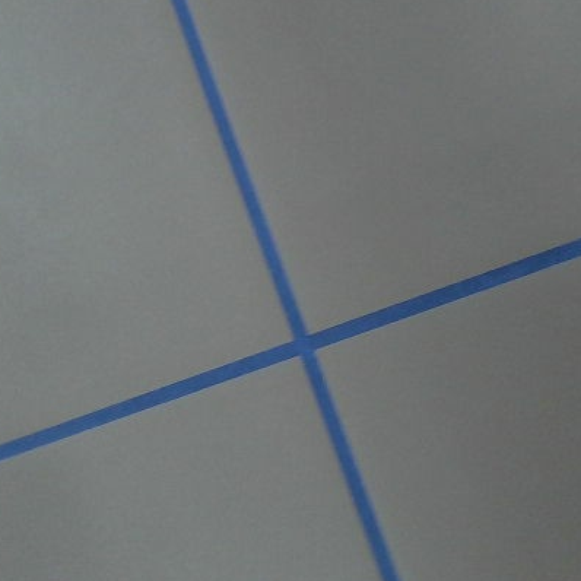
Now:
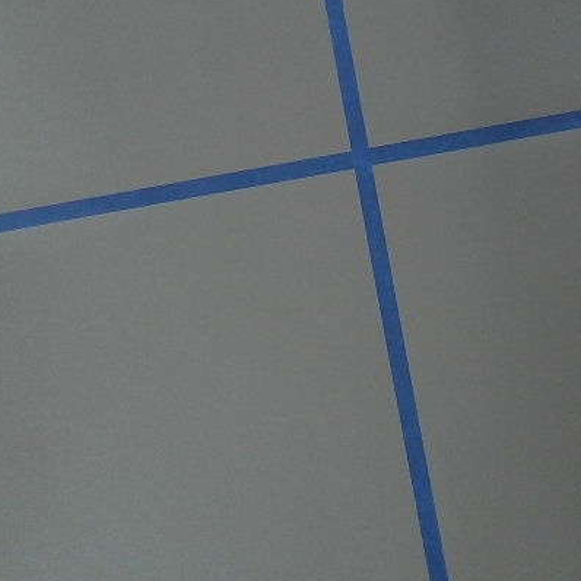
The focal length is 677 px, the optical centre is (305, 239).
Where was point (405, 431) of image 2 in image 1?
out of view
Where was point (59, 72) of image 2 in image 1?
[48, 312]
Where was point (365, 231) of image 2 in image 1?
[317, 411]
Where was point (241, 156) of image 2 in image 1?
[202, 360]
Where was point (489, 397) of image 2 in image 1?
[455, 552]
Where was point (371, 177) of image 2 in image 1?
[316, 361]
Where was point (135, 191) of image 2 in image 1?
[119, 404]
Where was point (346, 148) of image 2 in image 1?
[289, 338]
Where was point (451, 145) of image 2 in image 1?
[380, 321]
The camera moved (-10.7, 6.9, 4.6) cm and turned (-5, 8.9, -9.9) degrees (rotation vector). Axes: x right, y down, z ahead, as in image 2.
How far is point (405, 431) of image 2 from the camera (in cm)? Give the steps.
Same point in image 1: out of view, so can't triangulate
Depth ≈ 37.4 cm
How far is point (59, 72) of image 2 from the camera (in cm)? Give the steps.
Same point in image 1: (48, 312)
Lens distortion: small
Corrected for the turn = (48, 312) rotated by (5, -8.9, 9.9) degrees = (-84, 198)
Shift in x = -84 - 59 = -143 px
Pixels from centre = -84 - 305 = -389 px
Depth = (focal length * move right - pixels from centre * move ahead) / shift = (677 * (-10.7) - (-389) * 4.6) / (-143) = (-7243.9 - (-1789.4)) / (-143) = -5454.5 / (-143) = 38.1 cm
